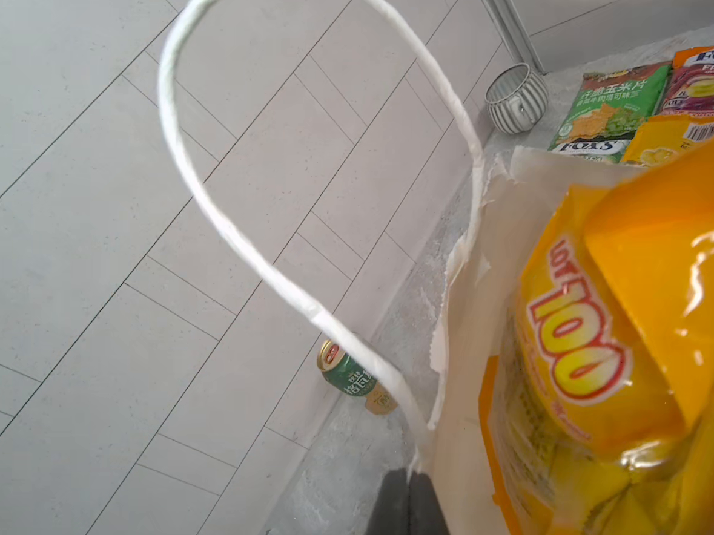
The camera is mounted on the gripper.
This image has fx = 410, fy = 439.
Guess how far the point at (69, 27) is from the lens. Give it in cm. Leave out the unit.
45.6
Guess how far the point at (297, 528) is from the lens. Give it in cm. Leave out the unit.
55.1
Guess how far the point at (426, 336) is from the lens. Give it in cm. Leave out the unit.
57.6
Guess how far the point at (76, 495) is from the lens. Give it in cm. Leave out the unit.
50.8
Guess how far the point at (1, 135) is from the lens. Give it in cm. Leave out the unit.
44.1
Guess how far the point at (372, 475) is from the lens. Give it in cm. Leave out the unit.
50.7
What's the camera's distance to the point at (133, 329) (cm)? Leave out the unit.
51.8
